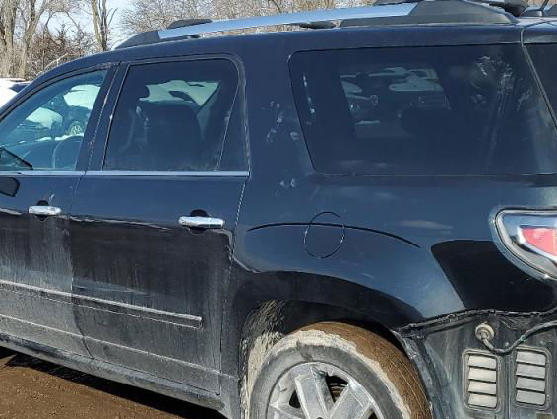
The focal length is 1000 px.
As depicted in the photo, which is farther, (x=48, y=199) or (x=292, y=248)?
(x=48, y=199)

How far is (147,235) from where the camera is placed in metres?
4.21

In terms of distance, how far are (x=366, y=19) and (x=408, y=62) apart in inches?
12.6

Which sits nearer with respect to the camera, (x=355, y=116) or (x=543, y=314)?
(x=543, y=314)

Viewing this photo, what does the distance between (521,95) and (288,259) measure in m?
0.99

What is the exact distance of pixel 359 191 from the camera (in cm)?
349

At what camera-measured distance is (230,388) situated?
13.2 ft

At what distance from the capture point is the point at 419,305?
3252 mm

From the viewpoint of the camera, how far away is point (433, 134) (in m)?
3.43

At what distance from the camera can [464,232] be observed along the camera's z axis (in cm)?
318

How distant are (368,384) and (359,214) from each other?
588 mm

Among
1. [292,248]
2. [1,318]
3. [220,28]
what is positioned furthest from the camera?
[1,318]

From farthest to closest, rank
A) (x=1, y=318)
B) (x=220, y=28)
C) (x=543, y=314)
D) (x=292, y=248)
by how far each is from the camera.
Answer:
(x=1, y=318)
(x=220, y=28)
(x=292, y=248)
(x=543, y=314)

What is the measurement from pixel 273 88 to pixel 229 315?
0.90 metres

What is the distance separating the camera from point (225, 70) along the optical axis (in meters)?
4.13

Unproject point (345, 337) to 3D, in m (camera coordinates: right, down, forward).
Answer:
(0.24, 0.45, 3.47)

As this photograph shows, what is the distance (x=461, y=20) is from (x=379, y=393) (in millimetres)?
1333

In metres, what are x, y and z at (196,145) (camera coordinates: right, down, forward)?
(-0.34, -0.27, 4.19)

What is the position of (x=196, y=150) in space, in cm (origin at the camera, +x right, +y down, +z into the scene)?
(-34, -24, 419)

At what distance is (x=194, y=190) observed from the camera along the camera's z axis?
407cm

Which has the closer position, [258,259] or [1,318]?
[258,259]

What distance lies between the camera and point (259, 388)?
3770 mm

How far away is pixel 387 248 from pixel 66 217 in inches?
73.6
